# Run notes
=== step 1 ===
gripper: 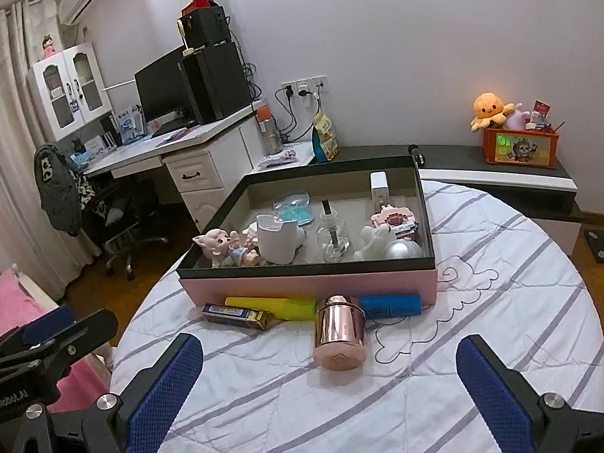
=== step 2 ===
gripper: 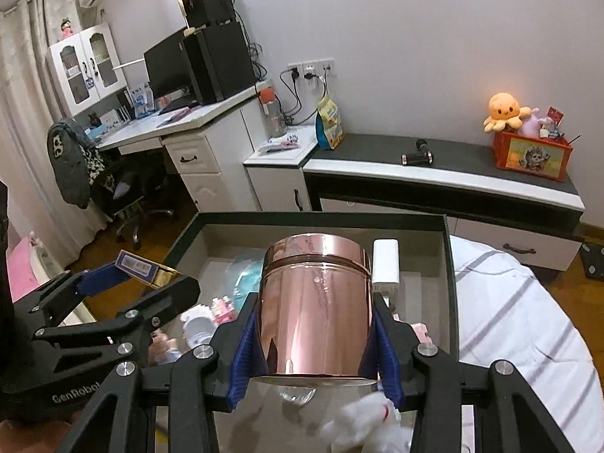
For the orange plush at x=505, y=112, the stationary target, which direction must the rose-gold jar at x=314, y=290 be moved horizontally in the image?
Right
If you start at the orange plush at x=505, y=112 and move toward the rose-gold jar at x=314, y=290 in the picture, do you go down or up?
Down
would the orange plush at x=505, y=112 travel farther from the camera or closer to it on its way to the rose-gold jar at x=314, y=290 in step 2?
Closer
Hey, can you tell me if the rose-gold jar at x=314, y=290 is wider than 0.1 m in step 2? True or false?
False
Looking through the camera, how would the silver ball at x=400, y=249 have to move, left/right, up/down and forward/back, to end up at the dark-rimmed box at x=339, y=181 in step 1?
0.051 m to the left, 0.110 m up and 0.186 m forward
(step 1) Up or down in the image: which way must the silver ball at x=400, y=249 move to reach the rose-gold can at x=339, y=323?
Down
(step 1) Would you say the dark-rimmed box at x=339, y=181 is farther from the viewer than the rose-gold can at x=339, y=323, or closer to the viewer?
Farther
